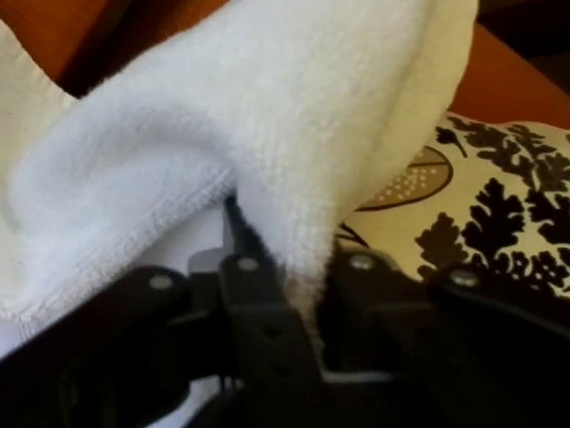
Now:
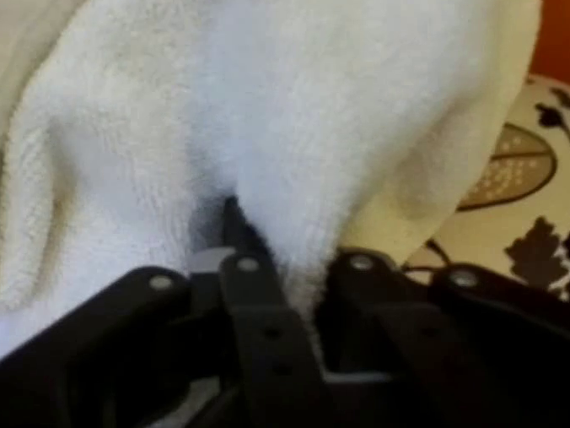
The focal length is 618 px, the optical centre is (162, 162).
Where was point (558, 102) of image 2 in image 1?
[453, 126]
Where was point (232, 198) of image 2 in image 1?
moved
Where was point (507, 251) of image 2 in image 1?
[417, 240]
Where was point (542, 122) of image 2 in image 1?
[439, 140]
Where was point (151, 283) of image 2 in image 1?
on the gripper
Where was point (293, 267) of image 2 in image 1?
moved
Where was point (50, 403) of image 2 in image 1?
on the gripper
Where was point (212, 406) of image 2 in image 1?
on the gripper
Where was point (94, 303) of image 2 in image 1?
on the gripper
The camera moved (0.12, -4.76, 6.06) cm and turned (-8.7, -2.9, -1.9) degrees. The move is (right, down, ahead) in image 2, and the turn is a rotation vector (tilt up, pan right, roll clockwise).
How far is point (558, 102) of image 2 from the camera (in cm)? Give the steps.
Same point in image 1: (453, 126)
Lens distortion: small
Corrected for the turn = (453, 126) rotated by (8.7, 2.9, 1.9) degrees = (501, 39)
Shift in y = 39 - 102 = -63 px
Pixels from centre = 39 - 162 = -123 px
Depth = (focal length * move down - pixels from centre * move ahead) / shift = (618 * (-4.76) - (-123) * 6.06) / (-63) = (-2941.68 - (-745.38)) / (-63) = -2196.3 / (-63) = 34.9 cm
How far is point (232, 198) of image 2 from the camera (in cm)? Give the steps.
Same point in image 1: it moved, so can't triangulate
Depth: about 15.2 cm
